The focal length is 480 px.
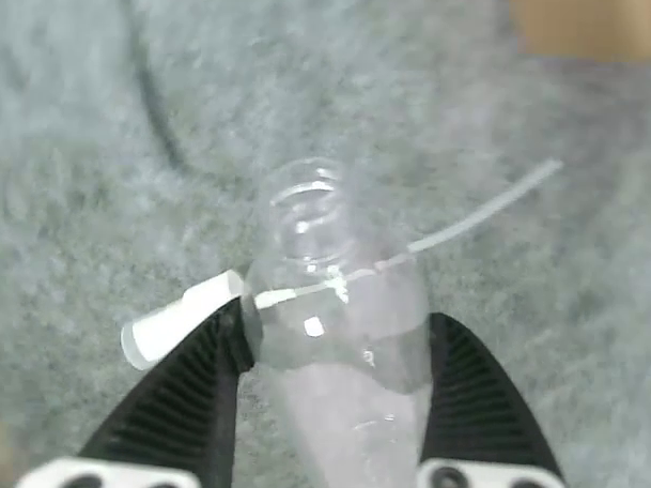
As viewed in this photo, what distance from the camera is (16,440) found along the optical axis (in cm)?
19.0

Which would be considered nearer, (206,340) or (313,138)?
(206,340)

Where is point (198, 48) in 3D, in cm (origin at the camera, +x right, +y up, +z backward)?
(-4.0, 6.1, -15.2)

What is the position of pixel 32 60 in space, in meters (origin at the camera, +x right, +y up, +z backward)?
(-0.089, 0.056, -0.148)

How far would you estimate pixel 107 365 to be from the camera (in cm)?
18.3

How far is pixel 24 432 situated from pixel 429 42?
0.208m

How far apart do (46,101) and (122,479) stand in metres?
0.125

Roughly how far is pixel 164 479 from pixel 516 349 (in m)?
0.164

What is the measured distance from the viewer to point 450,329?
0.120 m

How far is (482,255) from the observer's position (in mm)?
186

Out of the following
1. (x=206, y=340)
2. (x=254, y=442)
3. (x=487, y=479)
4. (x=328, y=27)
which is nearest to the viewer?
(x=487, y=479)

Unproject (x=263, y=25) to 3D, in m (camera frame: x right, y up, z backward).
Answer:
(-0.019, 0.069, -0.152)

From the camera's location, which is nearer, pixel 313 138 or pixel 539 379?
pixel 313 138

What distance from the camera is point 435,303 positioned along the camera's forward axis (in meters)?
0.191

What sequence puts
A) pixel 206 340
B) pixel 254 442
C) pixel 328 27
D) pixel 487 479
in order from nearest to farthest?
pixel 487 479 → pixel 206 340 → pixel 328 27 → pixel 254 442

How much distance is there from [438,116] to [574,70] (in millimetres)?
50

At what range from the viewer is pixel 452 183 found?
175mm

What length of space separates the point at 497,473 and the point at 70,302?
0.155 meters

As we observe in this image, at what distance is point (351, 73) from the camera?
0.159 metres

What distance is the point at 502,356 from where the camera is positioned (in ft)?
0.664

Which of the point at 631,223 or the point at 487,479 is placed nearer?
the point at 487,479

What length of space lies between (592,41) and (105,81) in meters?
0.138

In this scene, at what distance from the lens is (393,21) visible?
155 millimetres
